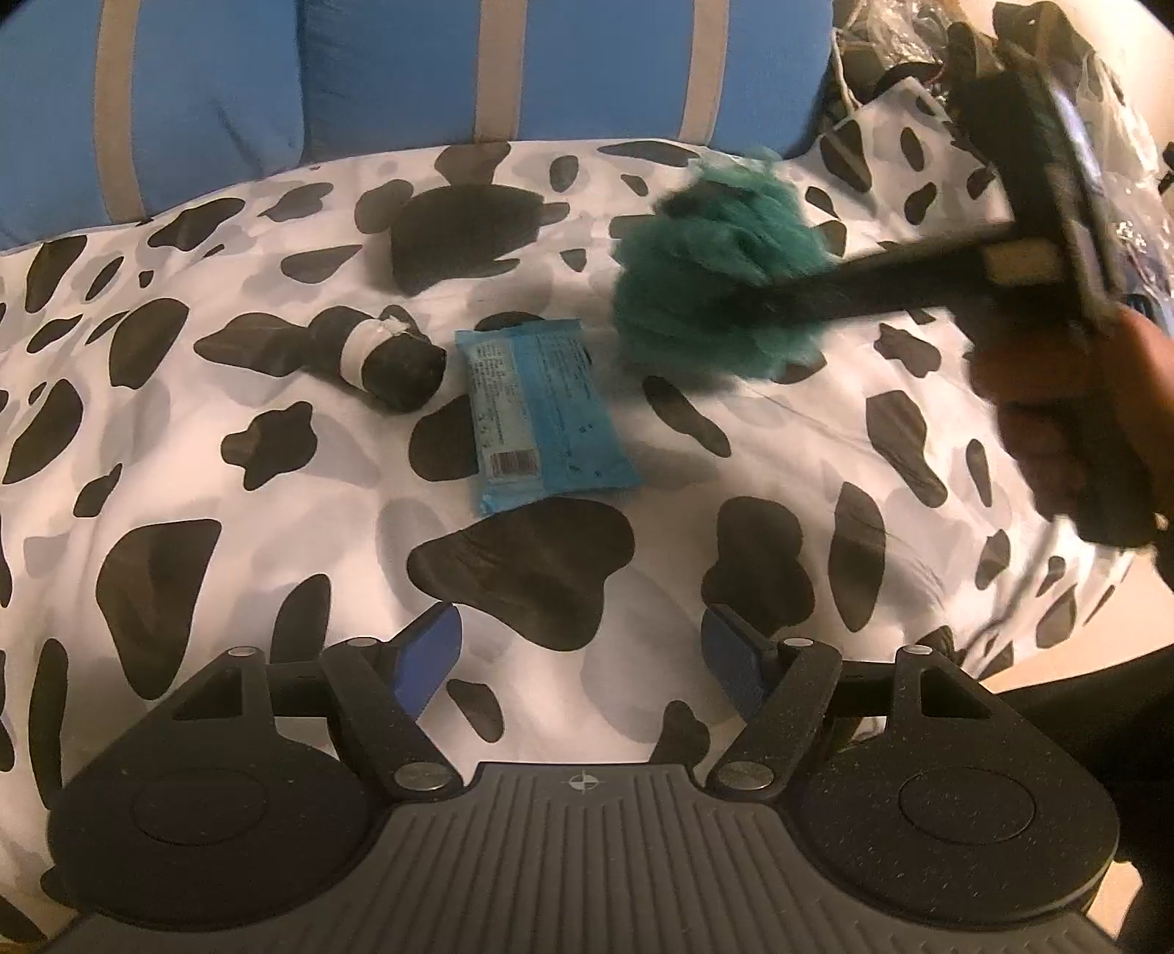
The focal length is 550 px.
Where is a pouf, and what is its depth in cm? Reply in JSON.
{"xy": [716, 272], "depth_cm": 23.3}
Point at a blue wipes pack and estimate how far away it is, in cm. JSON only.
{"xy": [544, 412], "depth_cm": 28.9}
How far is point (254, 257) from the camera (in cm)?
32.7
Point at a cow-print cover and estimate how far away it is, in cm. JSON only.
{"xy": [734, 456], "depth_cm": 30.3}
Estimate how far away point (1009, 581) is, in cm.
30.0
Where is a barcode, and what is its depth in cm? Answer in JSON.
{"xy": [516, 464], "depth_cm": 27.2}
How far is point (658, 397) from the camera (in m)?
0.322
